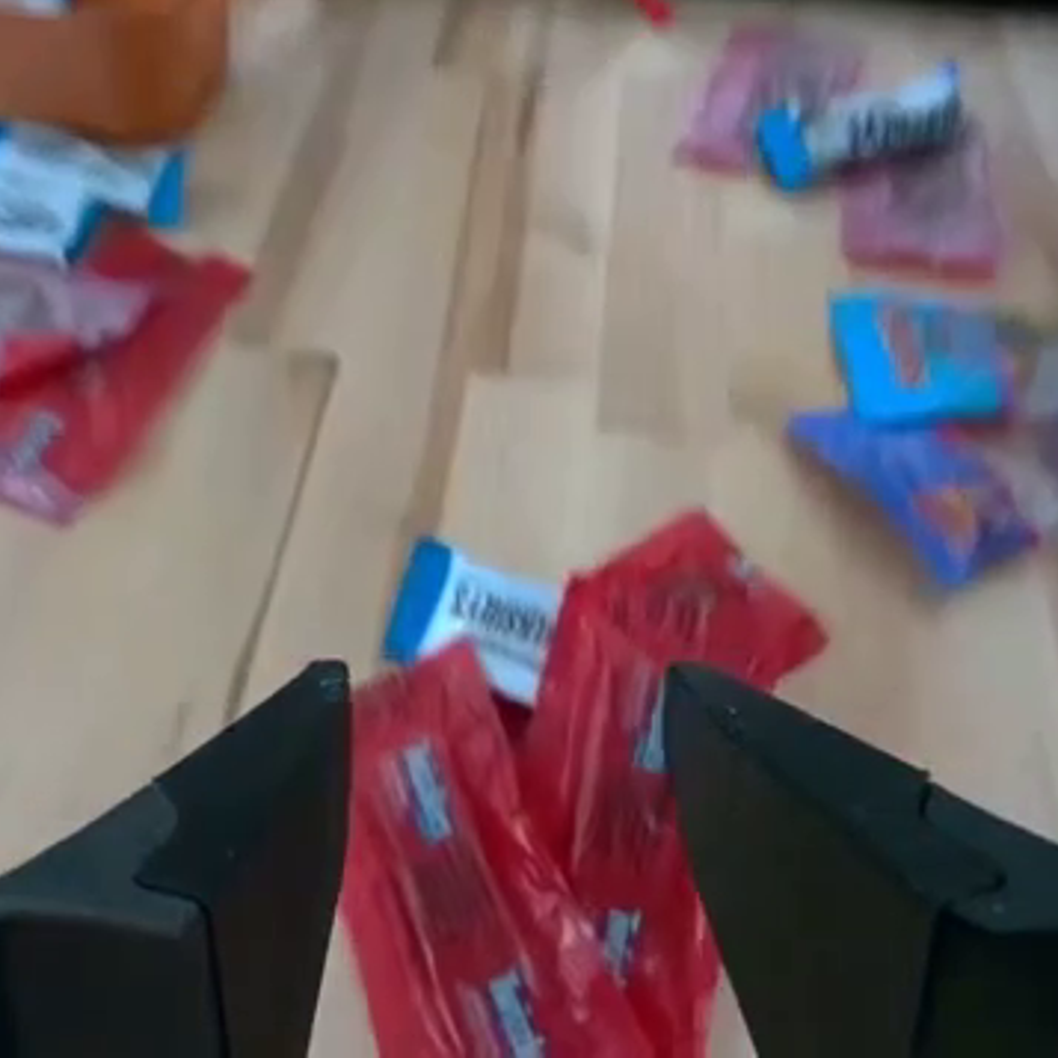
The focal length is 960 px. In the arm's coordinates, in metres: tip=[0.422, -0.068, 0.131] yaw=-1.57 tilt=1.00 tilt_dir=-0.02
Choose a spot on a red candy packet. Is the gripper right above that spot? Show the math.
Red candy packet: at (478, 949)
Where the gripper would land: (455, 969)
Error right in the image ≈ 0.005 m
Error up in the image ≈ 0.004 m
Image right, in the arm's axes = (cos(yaw), sin(yaw)) = (cos(-1.57), sin(-1.57)) = (0.001, -1.000)
Image up, in the arm's axes = (-sin(yaw), cos(yaw)) = (1.000, 0.001)
Move = error right × image right + error up × image up = 0.005 × (0.001, -1.000) + 0.004 × (1.000, 0.001) = (0.004, -0.005) m
Goal = tip + move = (0.422, -0.068) + (0.004, -0.005) = (0.426, -0.073) m
Length of the move = √(0.004² + (-0.005)²) = 0.006 m
Lined up (within 0.02 m)? 0.006 < 0.02, so yes
